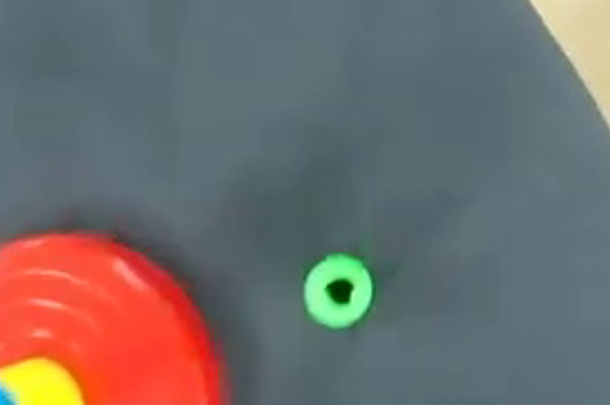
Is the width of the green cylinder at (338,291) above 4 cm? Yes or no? no
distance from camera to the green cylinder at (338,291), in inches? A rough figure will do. 7 in
